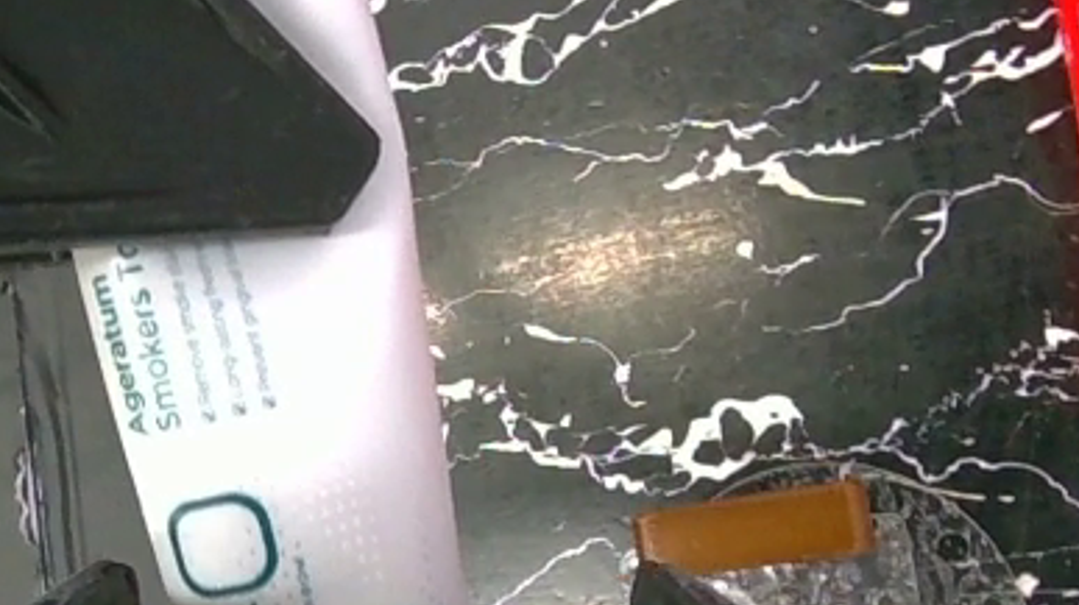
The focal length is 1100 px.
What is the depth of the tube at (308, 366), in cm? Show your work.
Physical size ≈ 3.6 cm
Opposite edges: (109, 394), (426, 351)
Apparent size = √((426 - 109)² + (394 - 351)²) = 320 px
Depth = focal length × physical size / apparent size = 1100 × 3.6 / 320 = 12.4 cm
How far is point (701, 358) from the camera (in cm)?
37.0
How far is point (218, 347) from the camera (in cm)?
11.7
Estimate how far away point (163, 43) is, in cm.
10.7
